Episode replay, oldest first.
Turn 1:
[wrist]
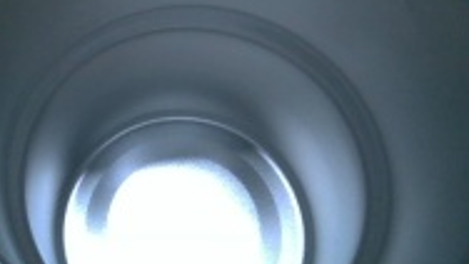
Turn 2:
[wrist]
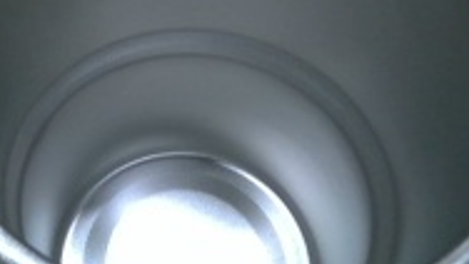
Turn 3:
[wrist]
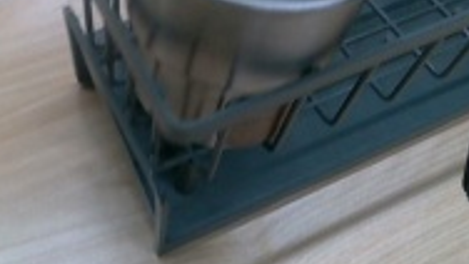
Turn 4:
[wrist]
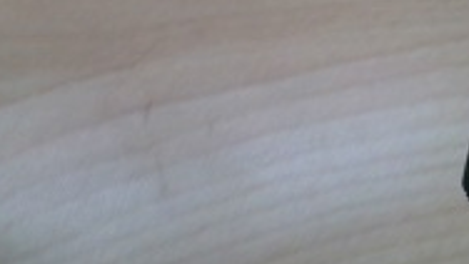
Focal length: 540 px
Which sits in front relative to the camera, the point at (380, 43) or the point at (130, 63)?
point at (130, 63)
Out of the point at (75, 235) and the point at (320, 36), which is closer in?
point at (75, 235)
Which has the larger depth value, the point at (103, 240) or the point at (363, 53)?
point at (363, 53)
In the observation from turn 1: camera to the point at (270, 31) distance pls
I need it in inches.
4.1
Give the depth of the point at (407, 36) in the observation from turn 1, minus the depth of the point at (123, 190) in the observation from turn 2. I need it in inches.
-1.5
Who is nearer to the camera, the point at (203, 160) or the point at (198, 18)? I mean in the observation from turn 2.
point at (198, 18)
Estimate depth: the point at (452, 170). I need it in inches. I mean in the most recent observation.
6.3
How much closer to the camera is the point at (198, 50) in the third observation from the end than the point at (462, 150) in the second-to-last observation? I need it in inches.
6.4
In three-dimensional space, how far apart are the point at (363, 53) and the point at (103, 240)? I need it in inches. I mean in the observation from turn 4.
3.7
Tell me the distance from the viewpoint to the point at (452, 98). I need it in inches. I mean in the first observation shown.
3.4
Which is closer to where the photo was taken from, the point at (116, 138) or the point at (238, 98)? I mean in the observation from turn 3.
point at (238, 98)
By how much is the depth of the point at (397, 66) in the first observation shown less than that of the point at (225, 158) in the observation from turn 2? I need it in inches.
1.5
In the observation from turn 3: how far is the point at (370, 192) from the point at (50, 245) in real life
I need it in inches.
5.5
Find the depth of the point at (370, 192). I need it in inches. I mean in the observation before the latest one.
10.1
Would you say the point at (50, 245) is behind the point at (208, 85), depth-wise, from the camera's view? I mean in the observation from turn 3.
yes
